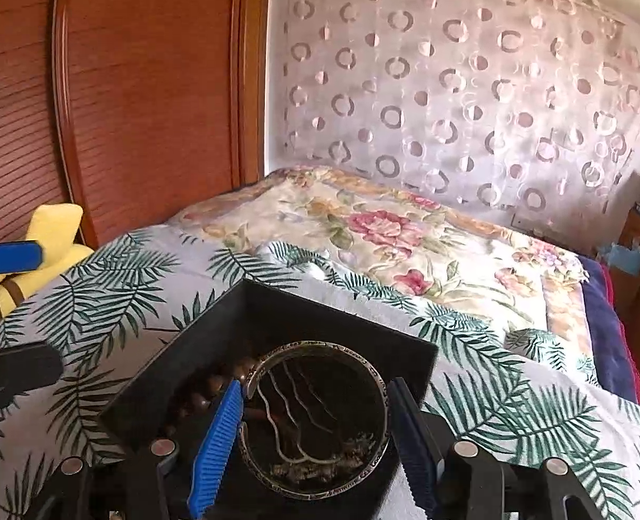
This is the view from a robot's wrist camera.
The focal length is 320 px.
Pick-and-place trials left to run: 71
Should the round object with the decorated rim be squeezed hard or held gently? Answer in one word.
Gently
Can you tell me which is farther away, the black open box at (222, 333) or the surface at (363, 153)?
surface at (363, 153)
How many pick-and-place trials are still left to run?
71 trials
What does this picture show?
A gripper with blue pads is at a round, ornate-rimmed object over an open black box on a bed with leaf-print and floral covers.
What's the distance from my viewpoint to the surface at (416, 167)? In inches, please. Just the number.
73.8
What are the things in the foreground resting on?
A bed with patterned covers
